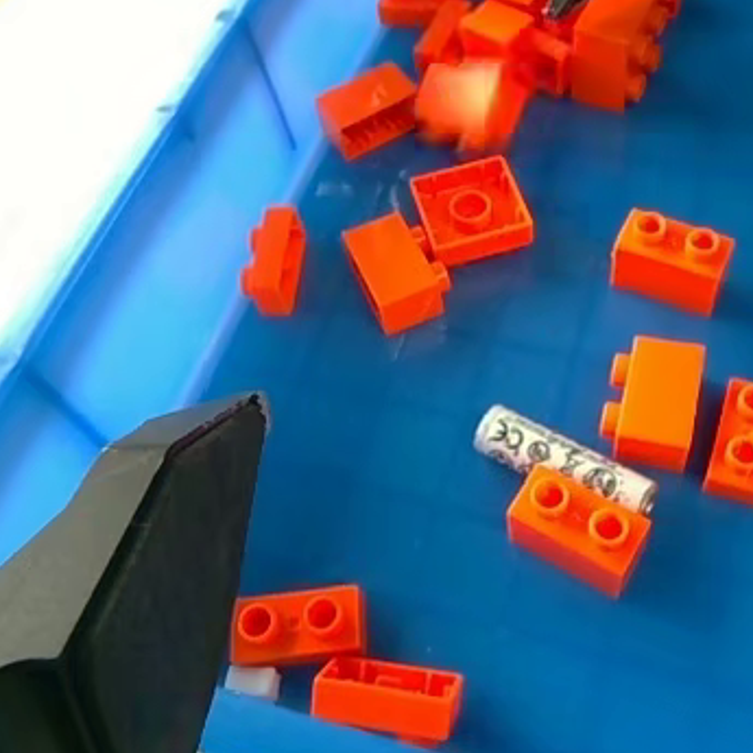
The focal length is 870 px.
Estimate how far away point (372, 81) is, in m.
0.277
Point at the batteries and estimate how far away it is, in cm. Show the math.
Position in the image: (566, 465)
Edges: (478, 424), (650, 499)
Size in pixels = √((650 - 478)² + (499 - 424)²) = 188 px
Actual size ≈ 4.6 cm
Distance from the camera = focal length × actual size / size in pixels = 870 × 4.6 / 188 = 21.3 cm
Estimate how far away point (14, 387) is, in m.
0.178
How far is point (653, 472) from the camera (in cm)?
21.6
